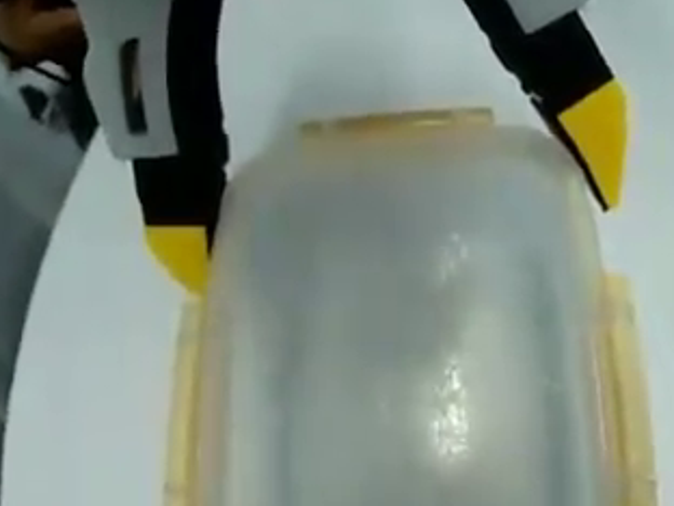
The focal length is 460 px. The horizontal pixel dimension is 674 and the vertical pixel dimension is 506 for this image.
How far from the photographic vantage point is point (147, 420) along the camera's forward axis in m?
0.188

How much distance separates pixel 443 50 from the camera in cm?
26.3

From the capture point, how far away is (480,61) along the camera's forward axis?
25.2 cm

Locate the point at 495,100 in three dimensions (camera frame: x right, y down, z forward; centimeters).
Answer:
(8.4, -8.7, 23.2)

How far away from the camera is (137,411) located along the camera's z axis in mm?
192

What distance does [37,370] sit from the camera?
220 millimetres

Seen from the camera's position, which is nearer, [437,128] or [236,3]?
[437,128]

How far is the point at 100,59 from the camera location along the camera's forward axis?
0.350 ft

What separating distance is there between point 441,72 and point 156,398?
0.232 meters

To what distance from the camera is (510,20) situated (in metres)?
0.095

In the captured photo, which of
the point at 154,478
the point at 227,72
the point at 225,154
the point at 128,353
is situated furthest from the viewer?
the point at 227,72

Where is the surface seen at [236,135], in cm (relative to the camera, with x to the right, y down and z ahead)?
(-6.1, -7.1, 26.3)

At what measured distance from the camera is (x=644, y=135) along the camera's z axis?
0.203 meters

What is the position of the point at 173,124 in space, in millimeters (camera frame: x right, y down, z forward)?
(-45, -36, 117)

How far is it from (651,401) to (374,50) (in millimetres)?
251

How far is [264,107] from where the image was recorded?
0.270m

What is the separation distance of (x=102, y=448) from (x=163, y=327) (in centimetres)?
6.8

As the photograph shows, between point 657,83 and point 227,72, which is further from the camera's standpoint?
point 227,72

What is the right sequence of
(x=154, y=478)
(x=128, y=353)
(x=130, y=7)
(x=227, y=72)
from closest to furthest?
(x=130, y=7) < (x=154, y=478) < (x=128, y=353) < (x=227, y=72)

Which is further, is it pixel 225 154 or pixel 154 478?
pixel 154 478

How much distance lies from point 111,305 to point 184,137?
14.3 centimetres

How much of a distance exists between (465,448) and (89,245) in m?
0.246
